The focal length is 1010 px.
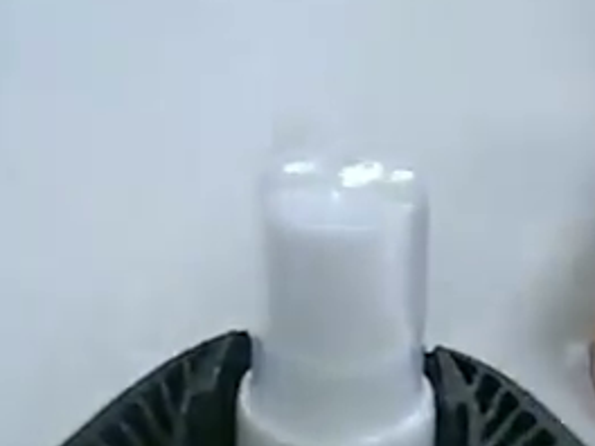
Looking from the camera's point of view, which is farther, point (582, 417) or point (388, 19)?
point (388, 19)

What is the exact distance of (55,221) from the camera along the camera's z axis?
1.299ft

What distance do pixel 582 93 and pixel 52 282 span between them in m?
0.20

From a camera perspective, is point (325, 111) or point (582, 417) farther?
point (325, 111)

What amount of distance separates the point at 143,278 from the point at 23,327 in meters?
0.04

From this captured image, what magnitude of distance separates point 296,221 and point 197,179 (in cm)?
27.3

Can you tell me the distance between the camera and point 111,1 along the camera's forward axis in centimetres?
48.3

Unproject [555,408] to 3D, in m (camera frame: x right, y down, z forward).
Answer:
(0.072, 0.052, 0.279)

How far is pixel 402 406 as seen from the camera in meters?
0.12

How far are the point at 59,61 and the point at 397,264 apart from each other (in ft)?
1.22

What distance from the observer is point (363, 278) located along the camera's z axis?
11.7 cm

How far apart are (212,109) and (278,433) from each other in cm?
29.8

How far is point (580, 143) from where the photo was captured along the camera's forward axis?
339mm

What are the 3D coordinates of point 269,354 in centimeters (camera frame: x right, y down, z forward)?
(-0.3, 1.6, 12.4)

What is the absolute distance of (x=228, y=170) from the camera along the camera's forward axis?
38.4 centimetres

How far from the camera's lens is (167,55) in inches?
17.44

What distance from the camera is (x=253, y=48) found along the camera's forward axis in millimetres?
428

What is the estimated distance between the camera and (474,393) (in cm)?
12.3

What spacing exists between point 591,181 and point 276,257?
22.9 centimetres

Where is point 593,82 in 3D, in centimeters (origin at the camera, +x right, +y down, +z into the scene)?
(10.5, -5.0, 35.5)
